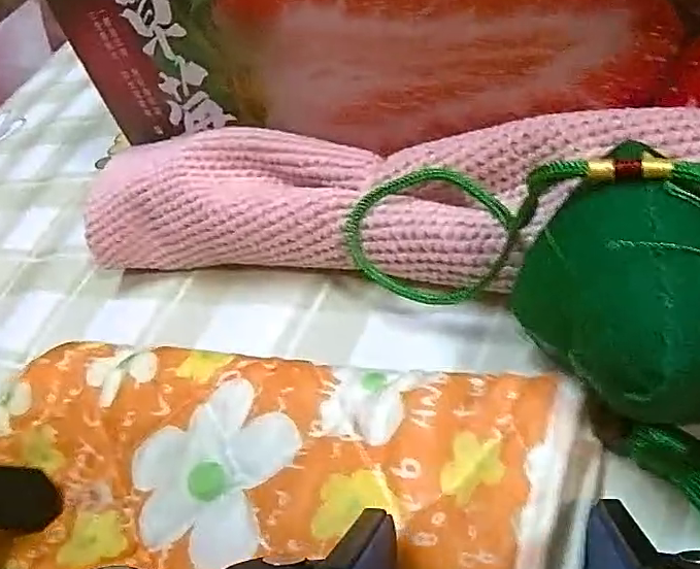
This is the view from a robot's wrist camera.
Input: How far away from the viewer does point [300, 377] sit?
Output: 19.3 centimetres
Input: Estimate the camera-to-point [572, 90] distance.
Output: 20.7 centimetres
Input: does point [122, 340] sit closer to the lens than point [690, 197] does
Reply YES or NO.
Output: NO
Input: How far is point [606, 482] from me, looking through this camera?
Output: 16.4 centimetres
